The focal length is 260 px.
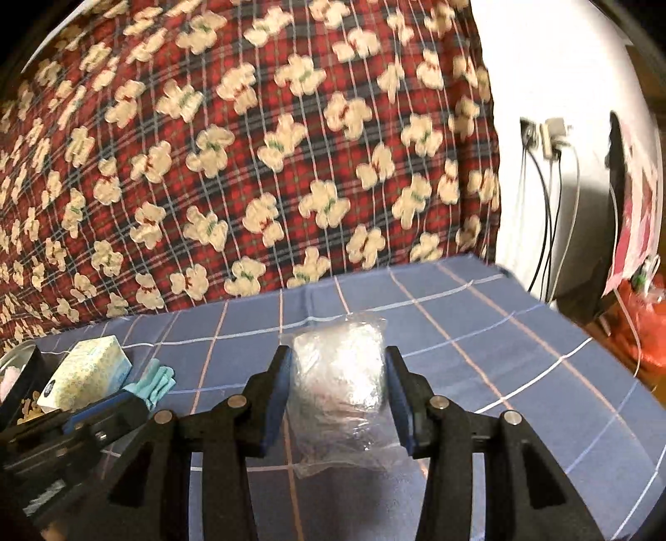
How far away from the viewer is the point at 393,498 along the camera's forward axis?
118mm

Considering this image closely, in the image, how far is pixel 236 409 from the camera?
7.2 cm

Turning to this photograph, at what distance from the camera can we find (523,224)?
46.6 cm

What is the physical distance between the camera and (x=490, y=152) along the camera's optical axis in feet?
1.128

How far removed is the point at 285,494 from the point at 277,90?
1.486ft

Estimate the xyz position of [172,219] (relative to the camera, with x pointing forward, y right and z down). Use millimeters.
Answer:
(320, -246, -103)

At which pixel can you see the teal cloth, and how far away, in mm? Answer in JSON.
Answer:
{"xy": [154, 383], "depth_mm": 210}

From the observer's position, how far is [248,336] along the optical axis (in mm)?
301

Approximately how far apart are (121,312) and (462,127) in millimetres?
706

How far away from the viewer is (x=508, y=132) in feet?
1.231

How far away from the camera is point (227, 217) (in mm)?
351

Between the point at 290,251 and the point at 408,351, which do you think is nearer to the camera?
the point at 408,351

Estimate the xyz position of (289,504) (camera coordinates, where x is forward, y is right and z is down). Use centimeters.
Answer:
(11.9, -3.0, 14.2)

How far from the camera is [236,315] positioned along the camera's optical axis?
351 millimetres

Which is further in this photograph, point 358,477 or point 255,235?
point 255,235

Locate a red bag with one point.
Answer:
[649, 325]

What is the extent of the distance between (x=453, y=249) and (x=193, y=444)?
1.613ft

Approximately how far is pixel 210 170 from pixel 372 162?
9.42 inches

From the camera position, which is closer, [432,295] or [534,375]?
[534,375]
